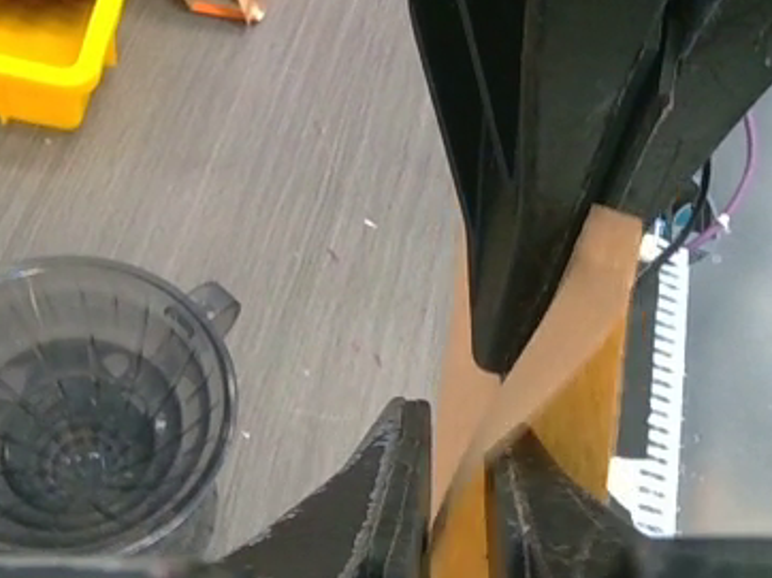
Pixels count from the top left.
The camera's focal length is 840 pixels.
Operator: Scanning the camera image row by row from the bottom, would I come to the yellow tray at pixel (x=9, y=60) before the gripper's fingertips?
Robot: No.
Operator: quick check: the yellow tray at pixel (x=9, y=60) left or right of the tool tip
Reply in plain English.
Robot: In this image, the yellow tray sits on the gripper's left.
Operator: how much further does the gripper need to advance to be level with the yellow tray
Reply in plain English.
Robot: Along the tool axis, the yellow tray sits beyond the tool tip by 0.299 meters.
